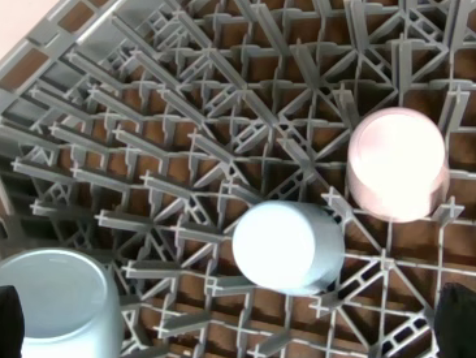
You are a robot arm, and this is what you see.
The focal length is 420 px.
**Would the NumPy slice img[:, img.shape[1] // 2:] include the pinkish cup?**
Yes

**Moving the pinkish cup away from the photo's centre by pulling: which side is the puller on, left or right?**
Right

